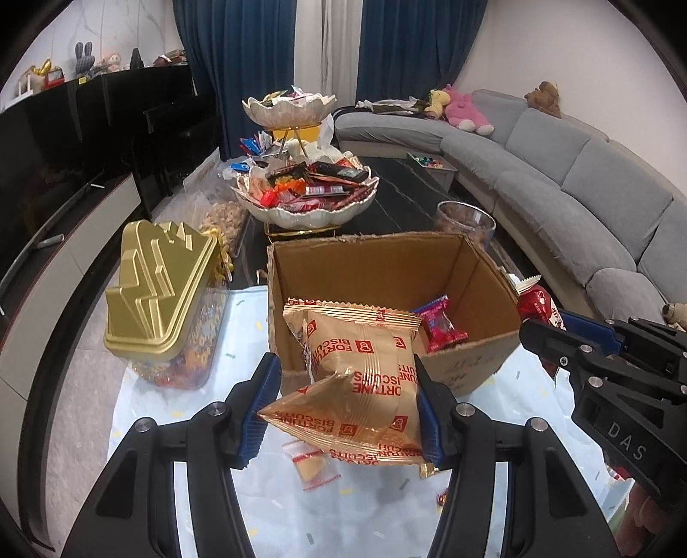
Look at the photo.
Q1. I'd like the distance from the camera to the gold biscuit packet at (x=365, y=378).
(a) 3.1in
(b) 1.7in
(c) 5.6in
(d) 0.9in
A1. a

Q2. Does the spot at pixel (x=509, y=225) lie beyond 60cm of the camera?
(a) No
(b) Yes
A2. b

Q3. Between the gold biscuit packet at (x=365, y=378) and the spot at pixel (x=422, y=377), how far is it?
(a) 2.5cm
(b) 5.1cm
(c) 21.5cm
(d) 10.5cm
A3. a

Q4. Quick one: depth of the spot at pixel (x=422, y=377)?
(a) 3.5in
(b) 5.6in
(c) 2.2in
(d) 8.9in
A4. a

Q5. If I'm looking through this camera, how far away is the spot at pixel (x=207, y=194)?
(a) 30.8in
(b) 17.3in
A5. b

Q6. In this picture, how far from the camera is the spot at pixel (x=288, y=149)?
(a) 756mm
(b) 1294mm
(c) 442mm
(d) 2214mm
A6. a

